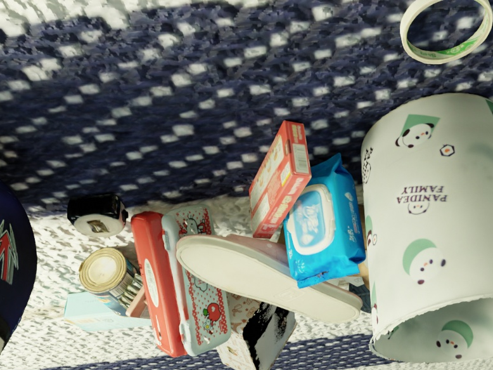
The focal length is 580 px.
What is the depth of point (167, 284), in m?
0.757
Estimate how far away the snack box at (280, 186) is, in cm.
70.4
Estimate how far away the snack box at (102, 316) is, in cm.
102.0
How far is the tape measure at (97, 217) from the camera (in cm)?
76.9
